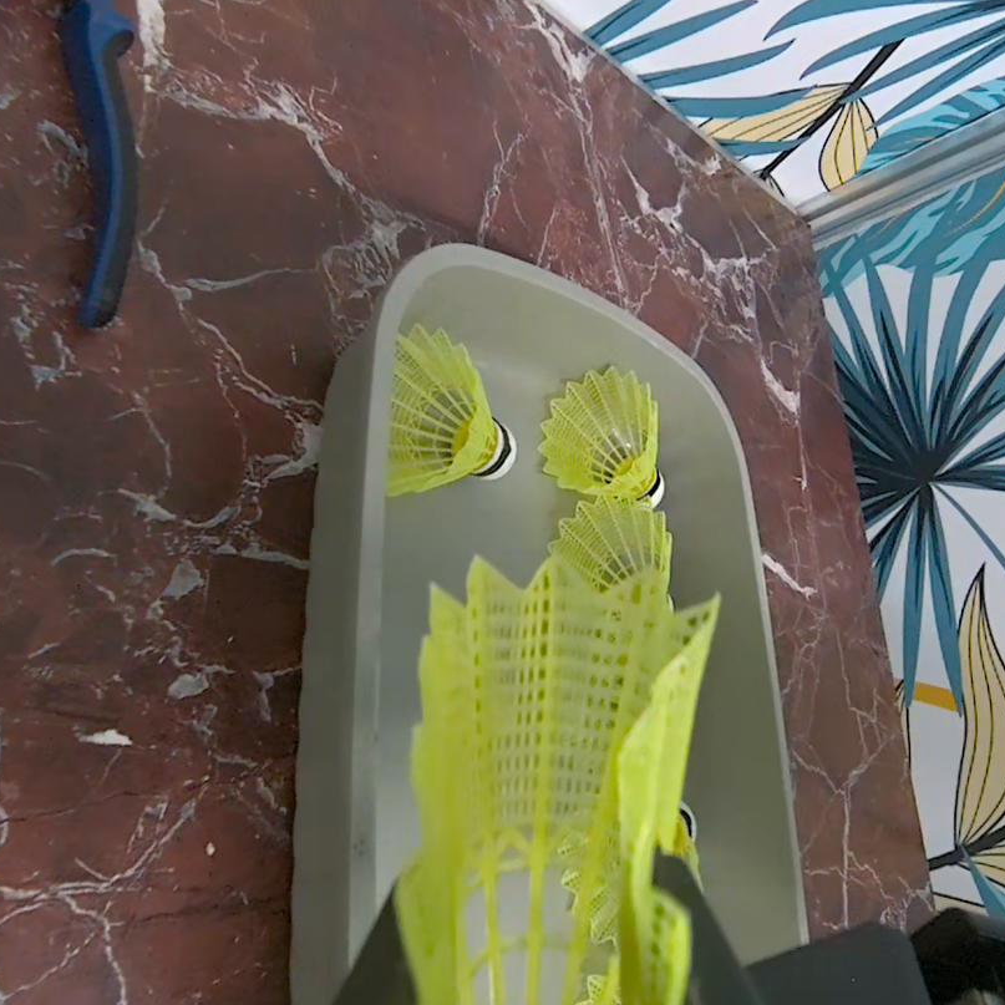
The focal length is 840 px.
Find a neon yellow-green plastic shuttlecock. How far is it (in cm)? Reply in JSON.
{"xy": [446, 431], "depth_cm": 32.0}
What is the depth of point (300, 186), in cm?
35.9
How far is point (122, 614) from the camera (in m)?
0.262
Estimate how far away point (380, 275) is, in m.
0.380
